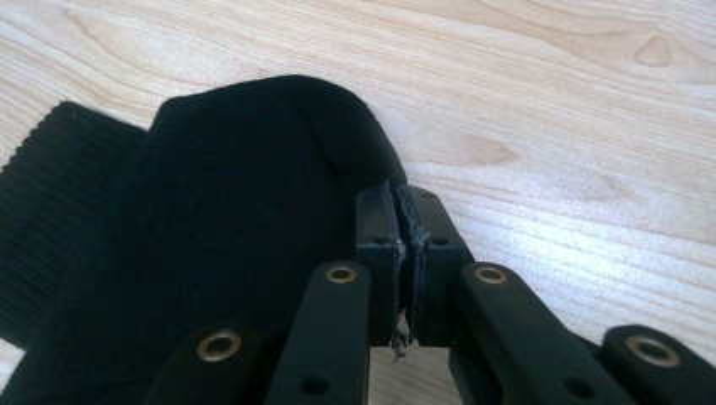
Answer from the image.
Prompt: What's the distance between the spot at pixel column 338, row 242 and the spot at pixel column 385, row 356? Report lengths in cm.
Response: About 3.3 centimeters.

Prompt: what depth is the spot at pixel column 151, row 250 at
Report lengths in cm.
Response: About 9.2 centimeters.

Prompt: What's the depth to the spot at pixel column 338, row 242? Report lengths in cm.
Response: About 9.3 centimeters.

Prompt: Is the spot at pixel column 103, row 110 nearer to the camera than the spot at pixel column 272, row 201, or the other way round?
Response: The spot at pixel column 272, row 201.

Prompt: How far is the spot at pixel column 387, row 279 from where the picture was taken? Report lengths in cm.
Response: About 7.7 centimeters.

